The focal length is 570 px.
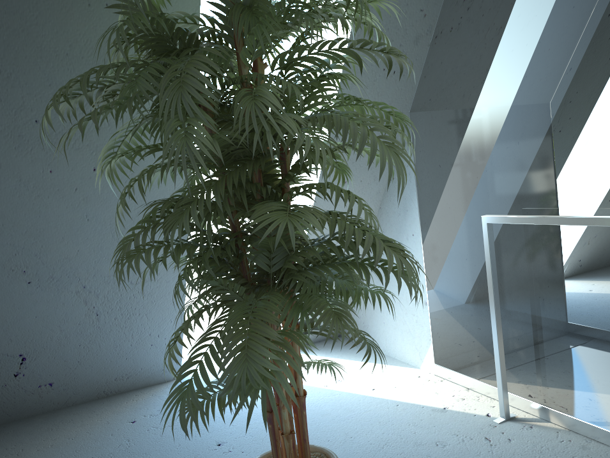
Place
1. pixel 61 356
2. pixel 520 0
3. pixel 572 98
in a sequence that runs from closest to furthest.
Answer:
pixel 572 98, pixel 520 0, pixel 61 356

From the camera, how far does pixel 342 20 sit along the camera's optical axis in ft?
5.09

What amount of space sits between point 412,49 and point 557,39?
2.42ft

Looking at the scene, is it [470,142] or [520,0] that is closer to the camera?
[520,0]

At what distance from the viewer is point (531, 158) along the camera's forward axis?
2193mm

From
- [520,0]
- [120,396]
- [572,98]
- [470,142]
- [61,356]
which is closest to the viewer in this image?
[572,98]

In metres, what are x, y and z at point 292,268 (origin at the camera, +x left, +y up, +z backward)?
(0.03, -0.10, -1.40)

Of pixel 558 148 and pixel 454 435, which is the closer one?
pixel 558 148

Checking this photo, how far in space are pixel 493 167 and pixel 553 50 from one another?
53cm

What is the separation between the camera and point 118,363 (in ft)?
10.2

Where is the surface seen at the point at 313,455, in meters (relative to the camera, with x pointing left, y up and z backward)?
(-0.03, -0.70, -1.75)

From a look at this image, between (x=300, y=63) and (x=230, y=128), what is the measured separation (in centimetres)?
33

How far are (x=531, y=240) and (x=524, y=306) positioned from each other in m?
0.29

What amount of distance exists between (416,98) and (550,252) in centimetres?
102

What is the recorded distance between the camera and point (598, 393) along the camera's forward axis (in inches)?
81.7

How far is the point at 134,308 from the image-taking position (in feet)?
9.49

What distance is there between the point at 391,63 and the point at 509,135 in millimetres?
963

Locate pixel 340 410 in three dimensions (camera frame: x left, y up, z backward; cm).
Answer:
(-16, -85, -266)

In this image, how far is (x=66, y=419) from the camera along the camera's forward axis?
2.97 metres

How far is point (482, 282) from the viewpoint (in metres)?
2.54

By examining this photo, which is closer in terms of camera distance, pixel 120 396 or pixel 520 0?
pixel 520 0

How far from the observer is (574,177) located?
2032 mm

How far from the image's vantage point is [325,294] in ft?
5.00
